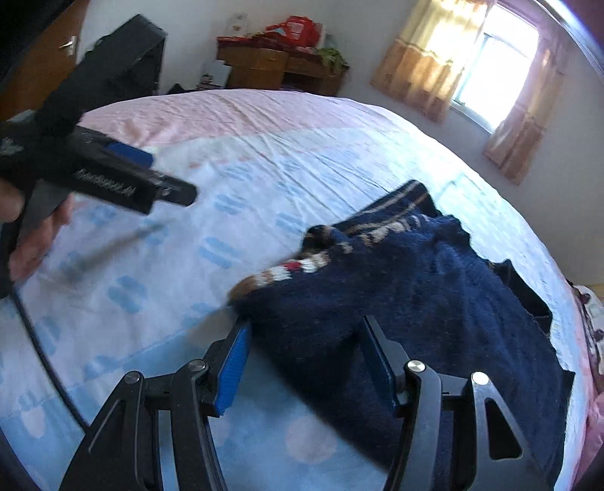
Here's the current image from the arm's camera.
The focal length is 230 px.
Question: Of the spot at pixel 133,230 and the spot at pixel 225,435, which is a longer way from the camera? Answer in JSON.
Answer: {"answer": "spot at pixel 133,230"}

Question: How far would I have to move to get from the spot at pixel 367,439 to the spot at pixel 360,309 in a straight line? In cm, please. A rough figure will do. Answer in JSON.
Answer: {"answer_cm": 8}

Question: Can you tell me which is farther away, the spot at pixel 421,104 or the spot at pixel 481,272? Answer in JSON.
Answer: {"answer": "spot at pixel 421,104"}

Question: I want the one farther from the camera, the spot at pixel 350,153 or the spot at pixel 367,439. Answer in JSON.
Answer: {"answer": "spot at pixel 350,153"}

